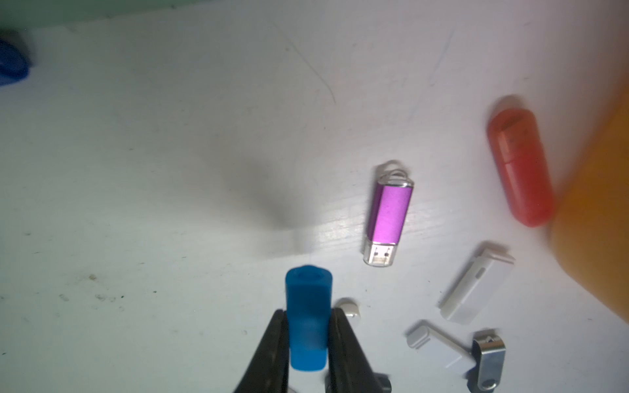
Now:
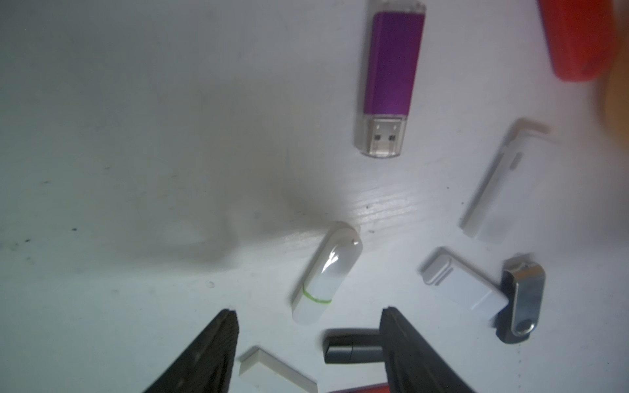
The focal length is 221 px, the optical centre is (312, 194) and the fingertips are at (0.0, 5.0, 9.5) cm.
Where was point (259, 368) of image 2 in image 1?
out of view
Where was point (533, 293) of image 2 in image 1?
[495, 361]
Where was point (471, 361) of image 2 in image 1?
out of view
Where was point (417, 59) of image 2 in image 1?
[406, 212]
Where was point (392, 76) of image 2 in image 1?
[388, 221]
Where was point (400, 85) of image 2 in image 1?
[394, 226]
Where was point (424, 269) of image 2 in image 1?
[408, 333]
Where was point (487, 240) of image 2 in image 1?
[458, 321]
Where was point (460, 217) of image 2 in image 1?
[438, 301]
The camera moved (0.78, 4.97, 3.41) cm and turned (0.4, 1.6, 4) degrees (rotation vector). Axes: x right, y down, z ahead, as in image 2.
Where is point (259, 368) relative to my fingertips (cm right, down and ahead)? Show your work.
Same point in image 1: out of view, so can't triangulate
Depth ≈ 13.3 cm
Right of the camera ≈ -3.1 cm
Down from the camera ≈ 9.8 cm
From the fingertips = (right, down, depth) − fingertips = (-3.1, 9.8, 13.3) − (0.0, 5.0, 9.5) = (-3.1, 4.8, 3.8) cm
Is that point where the fingertips would close? no
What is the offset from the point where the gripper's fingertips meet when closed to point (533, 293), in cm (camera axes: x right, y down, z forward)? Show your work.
Same point in image 1: (495, 361)
Lens distortion: small, but non-square pixels can throw off triangulation
Depth ≈ 12.6 cm
Right of the camera ≈ 12.7 cm
Down from the camera ≈ 5.3 cm
From the fingertips = (right, down, depth) − fingertips = (12.7, 5.3, 12.6) − (0.0, 5.0, 9.5) = (12.7, 0.3, 3.1) cm
Is that point where the fingertips would close? no
